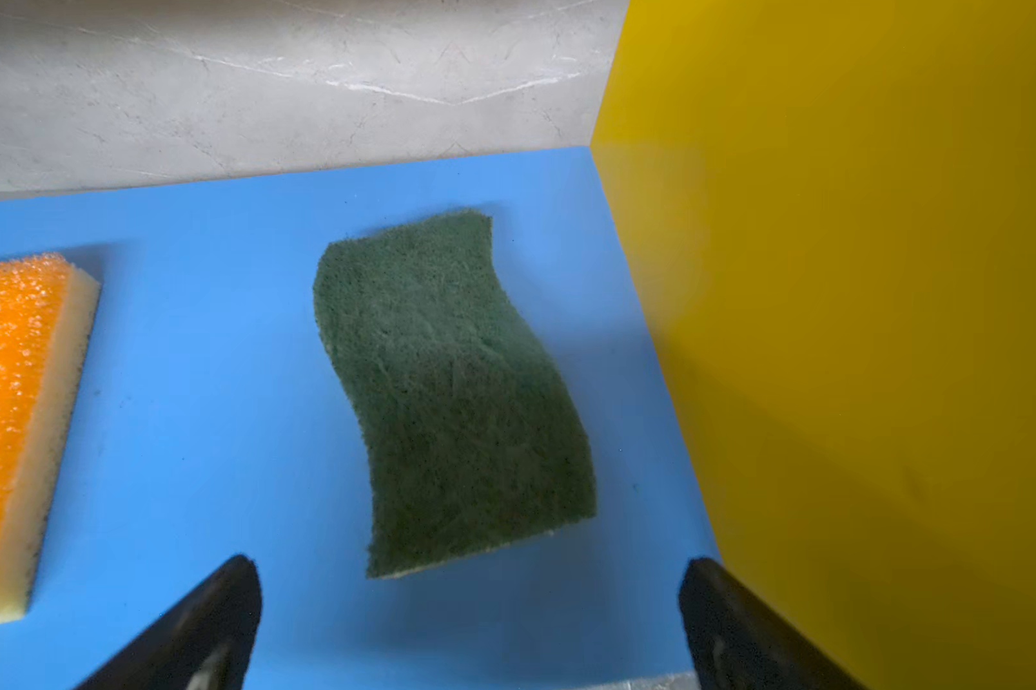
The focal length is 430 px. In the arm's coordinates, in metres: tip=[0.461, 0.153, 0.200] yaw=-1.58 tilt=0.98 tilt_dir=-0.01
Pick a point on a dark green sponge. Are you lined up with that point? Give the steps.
Dark green sponge: at (456, 396)
Where the gripper would land if lowered vertically: (467, 580)
Offset right in the image ≈ -0.003 m
Offset up in the image ≈ 0.048 m
Image right, in the arm's axes = (cos(yaw), sin(yaw)) = (cos(-1.58), sin(-1.58)) = (-0.009, -1.000)
Image up, in the arm's axes = (-sin(yaw), cos(yaw)) = (1.000, -0.009)
Move = offset right × image right + offset up × image up = -0.003 × (-0.009, -1.000) + 0.048 × (1.000, -0.009) = (0.048, 0.003) m
New position = tip + move = (0.461, 0.153) + (0.048, 0.003) = (0.509, 0.156) m
Length of the move = √(0.048² + 0.003²) = 0.048 m
Lined up (within 0.02 m)? 0.048 ≥ 0.02, so no
